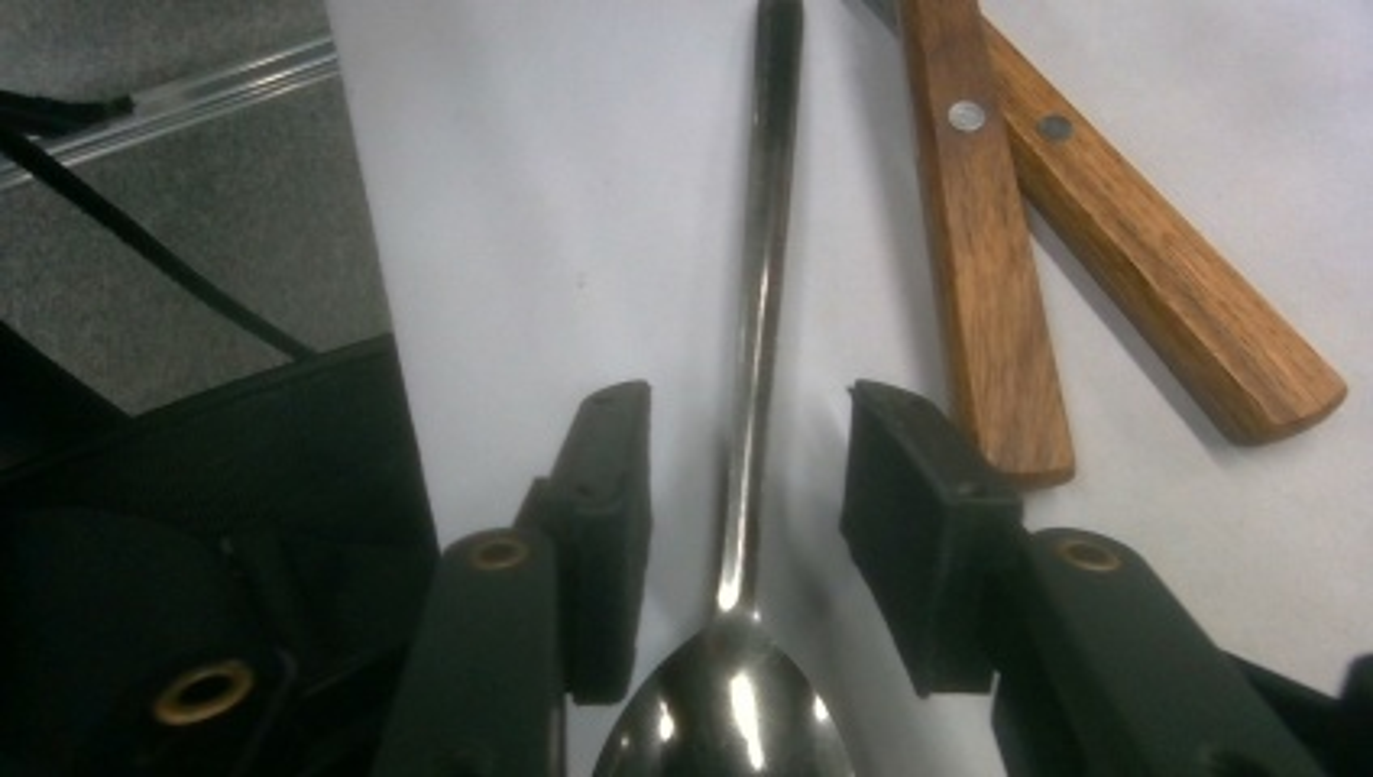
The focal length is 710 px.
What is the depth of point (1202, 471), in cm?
10.9
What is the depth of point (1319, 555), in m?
0.103
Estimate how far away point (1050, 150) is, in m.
0.122
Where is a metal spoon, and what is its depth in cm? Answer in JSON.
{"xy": [726, 717], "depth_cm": 7.8}
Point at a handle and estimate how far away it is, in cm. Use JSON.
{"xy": [998, 351], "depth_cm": 10.6}
